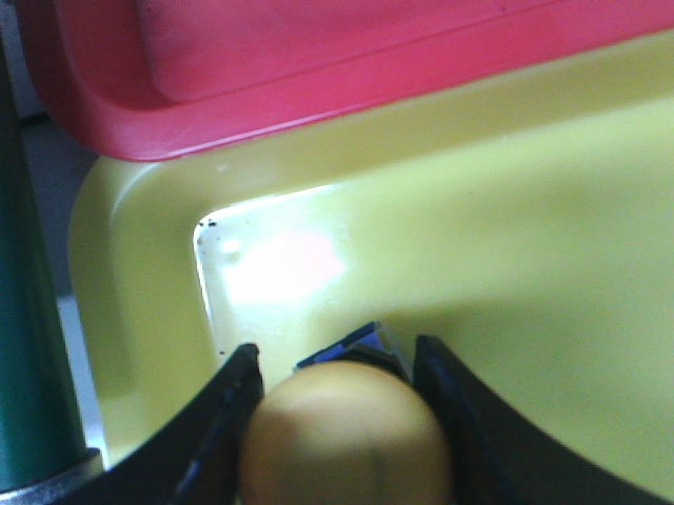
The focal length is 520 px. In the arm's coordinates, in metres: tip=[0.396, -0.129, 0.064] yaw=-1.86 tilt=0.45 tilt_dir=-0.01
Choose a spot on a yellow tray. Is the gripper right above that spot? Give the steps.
Yellow tray: pixel (492, 215)
Spot straight below the gripper: (346, 382)
Error right in the picture ≈ 0.041 m
Error up in the picture ≈ 0.042 m
Picture right, in the arm's axes = (cos(yaw), sin(yaw)) = (cos(-1.86), sin(-1.86)) = (-0.285, -0.958)
Picture up, in the arm's axes = (-sin(yaw), cos(yaw)) = (0.958, -0.285)
Move = error right × picture right + error up × picture up = 0.041 × (-0.285, -0.958) + 0.042 × (0.958, -0.285) = (0.029, -0.051) m
New position = tip + move = (0.396, -0.129) + (0.029, -0.051) = (0.425, -0.180) m
Distance to move = √(0.029² + (-0.051)²) = 0.059 m
Lined up (within 0.02 m)? 0.059 ≥ 0.02, so no
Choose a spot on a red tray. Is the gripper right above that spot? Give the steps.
Red tray: pixel (149, 79)
Spot straight below the gripper: (346, 382)
Error right in the picture ≈ -0.067 m
Error up in the picture ≈ 0.090 m
Picture right, in the arm's axes = (cos(yaw), sin(yaw)) = (cos(-1.86), sin(-1.86)) = (-0.285, -0.958)
Picture up, in the arm's axes = (-sin(yaw), cos(yaw)) = (0.958, -0.285)
Move = error right × picture right + error up × picture up = -0.067 × (-0.285, -0.958) + 0.090 × (0.958, -0.285) = (0.105, 0.039) m
New position = tip + move = (0.396, -0.129) + (0.105, 0.039) = (0.501, -0.090) m
Distance to move = √(0.105² + 0.039²) = 0.112 m
Lined up (within 0.02 m)? 0.112 ≥ 0.02, so no
